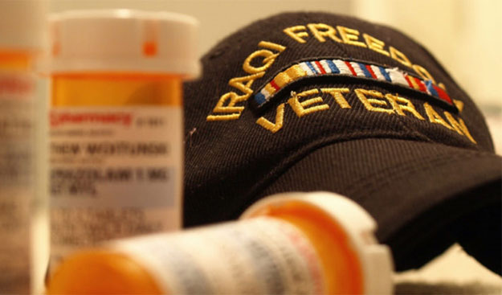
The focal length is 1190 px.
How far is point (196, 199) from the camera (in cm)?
45.5
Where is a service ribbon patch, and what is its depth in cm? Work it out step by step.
Location: (347, 71)
Edge pixels: (260, 88), (446, 93)
Apparent size = √((446 - 260)² + (93 - 88)²) = 186 px
Actual size ≈ 7.4 cm
Depth = focal length · actual size / apparent size = 1190 · 7.4 / 186 = 47.3 cm
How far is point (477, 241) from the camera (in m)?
0.469
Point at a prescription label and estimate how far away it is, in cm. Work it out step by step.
Location: (113, 174)
Edge pixels: (52, 259), (168, 106)
Apparent size = √((168 - 52)² + (259 - 106)²) = 192 px
Actual size ≈ 5.3 cm
Depth = focal length · actual size / apparent size = 1190 · 5.3 / 192 = 32.8 cm
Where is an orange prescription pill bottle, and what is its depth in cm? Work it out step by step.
Location: (116, 123)
Edge pixels: (99, 241), (128, 10)
Apparent size = √((128 - 99)² + (241 - 10)²) = 233 px
Actual size ≈ 6.5 cm
Depth = focal length · actual size / apparent size = 1190 · 6.5 / 233 = 33.2 cm
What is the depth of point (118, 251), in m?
0.302
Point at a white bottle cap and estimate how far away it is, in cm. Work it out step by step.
Location: (124, 43)
Edge pixels: (51, 39), (195, 44)
Apparent size = √((195 - 51)² + (44 - 39)²) = 144 px
Actual size ≈ 4.0 cm
Depth = focal length · actual size / apparent size = 1190 · 4.0 / 144 = 33.1 cm
